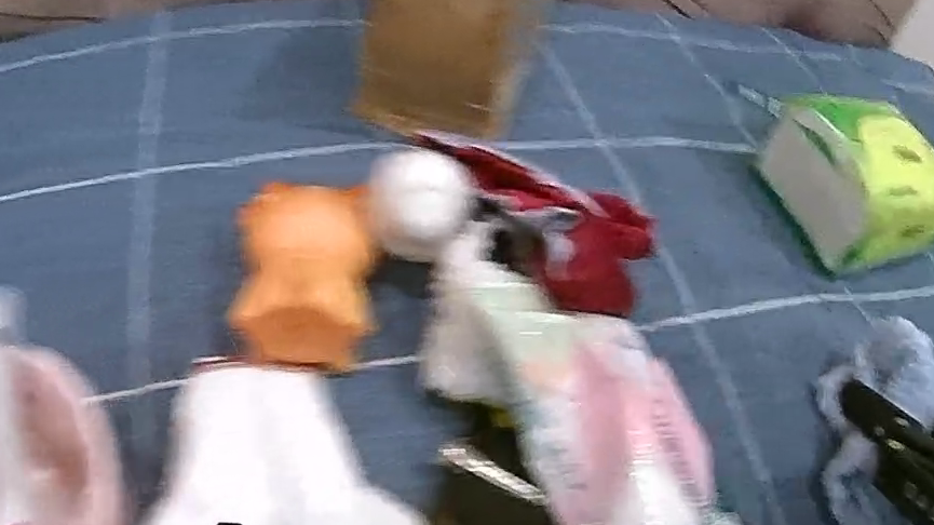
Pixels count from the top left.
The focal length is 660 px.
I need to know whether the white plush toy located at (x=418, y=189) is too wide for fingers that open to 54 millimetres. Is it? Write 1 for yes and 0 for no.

0

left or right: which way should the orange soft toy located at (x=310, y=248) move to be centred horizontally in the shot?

right

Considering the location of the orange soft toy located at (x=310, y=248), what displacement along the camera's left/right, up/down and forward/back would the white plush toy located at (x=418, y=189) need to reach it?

left: 41 millimetres; down: 21 millimetres; forward: 8 millimetres

